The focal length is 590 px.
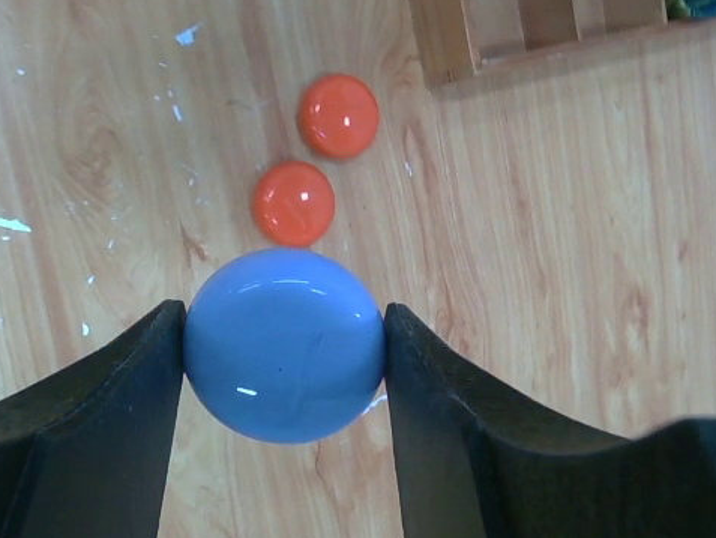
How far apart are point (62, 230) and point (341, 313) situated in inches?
8.54

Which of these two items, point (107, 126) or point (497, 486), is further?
point (107, 126)

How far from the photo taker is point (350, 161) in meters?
0.36

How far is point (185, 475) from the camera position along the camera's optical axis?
0.33 meters

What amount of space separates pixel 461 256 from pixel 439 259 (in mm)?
19

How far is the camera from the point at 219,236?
0.33 m

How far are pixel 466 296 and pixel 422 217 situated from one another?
0.222ft

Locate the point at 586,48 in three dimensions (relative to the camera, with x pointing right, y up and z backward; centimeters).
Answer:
(14.6, 14.2, -37.9)

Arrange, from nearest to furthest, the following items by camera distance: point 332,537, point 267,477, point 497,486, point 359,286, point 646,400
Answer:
point 497,486
point 359,286
point 267,477
point 332,537
point 646,400

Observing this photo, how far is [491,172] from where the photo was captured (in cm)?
41.5

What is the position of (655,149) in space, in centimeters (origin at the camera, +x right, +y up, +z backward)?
(24.4, 9.9, -49.5)

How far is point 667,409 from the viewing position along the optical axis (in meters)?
0.54

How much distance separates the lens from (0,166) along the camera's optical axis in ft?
0.88

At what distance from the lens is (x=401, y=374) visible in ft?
0.40

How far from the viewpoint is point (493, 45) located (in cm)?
39.9

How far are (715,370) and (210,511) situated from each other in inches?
18.63

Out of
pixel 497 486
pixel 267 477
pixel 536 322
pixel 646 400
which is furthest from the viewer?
pixel 646 400

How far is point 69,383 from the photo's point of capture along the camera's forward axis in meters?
0.09

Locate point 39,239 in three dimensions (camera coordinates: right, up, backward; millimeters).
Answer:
(-161, 15, -282)

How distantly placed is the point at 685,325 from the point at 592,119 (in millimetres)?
213

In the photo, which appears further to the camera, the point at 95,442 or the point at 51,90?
the point at 51,90

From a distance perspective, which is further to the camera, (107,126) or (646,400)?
(646,400)
